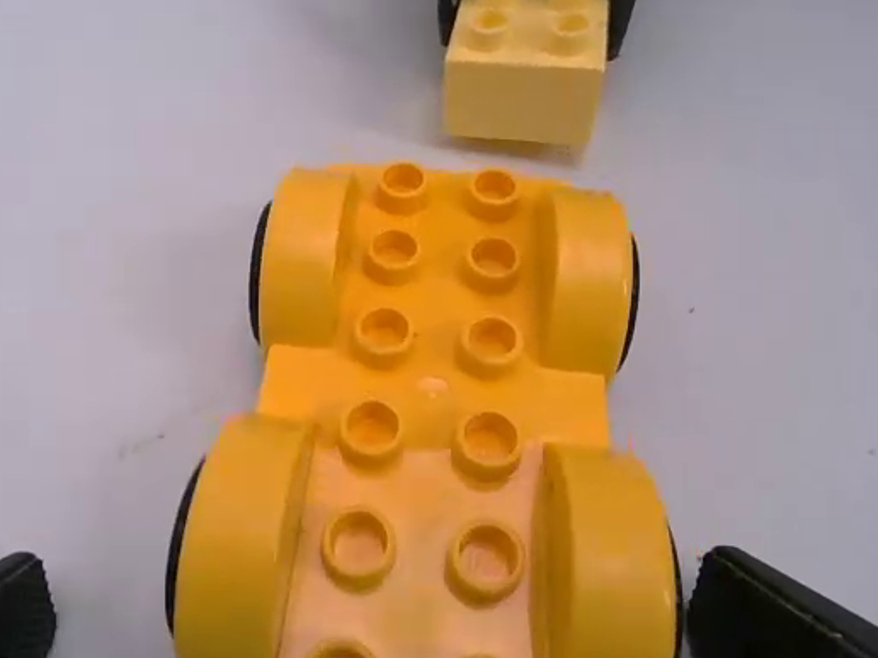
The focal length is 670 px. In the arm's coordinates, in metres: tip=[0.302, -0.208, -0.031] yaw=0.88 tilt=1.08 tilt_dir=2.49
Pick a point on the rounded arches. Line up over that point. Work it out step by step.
Rounded arches: at (608, 587)
Going straight down, the gripper lands at: (373, 587)
Gap right in the image ≈ 0.026 m
Gap up in the image ≈ -0.007 m
Image right, in the arm's axes = (cos(yaw), sin(yaw)) = (cos(0.88), sin(0.88)) = (0.637, 0.771)
Image up, in the arm's axes = (-sin(yaw), cos(yaw)) = (-0.771, 0.637)
Move = gap right × image right + gap up × image up = 0.026 × (0.637, 0.771) + (-0.007) × (-0.771, 0.637) = (0.022, 0.016) m
Goal = tip + move = (0.302, -0.208) + (0.022, 0.016) = (0.324, -0.192) m
Length of the move = √(0.022² + 0.016²) = 0.027 m
Lined up already (within 0.02 m)? 0.027 ≥ 0.02, so no
